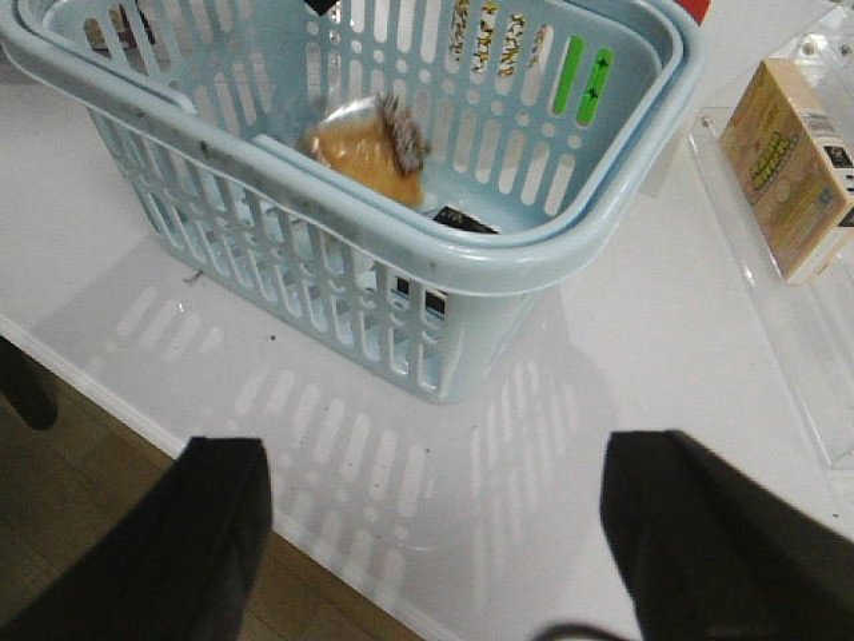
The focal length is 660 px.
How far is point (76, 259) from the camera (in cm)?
45.3
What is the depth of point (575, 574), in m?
0.357
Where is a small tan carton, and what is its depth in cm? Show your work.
Position in the image: (801, 166)
Edge pixels: (742, 190), (845, 143)
Size in the image = √((845 − 742)² + (190 − 143)²) = 113 px
Physical size ≈ 8.6 cm
Distance from the camera = focal length × physical size / size in the image = 660 × 8.6 / 113 = 50.2 cm
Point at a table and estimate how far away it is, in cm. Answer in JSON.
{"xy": [561, 387], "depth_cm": 42.4}
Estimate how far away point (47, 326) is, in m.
0.420
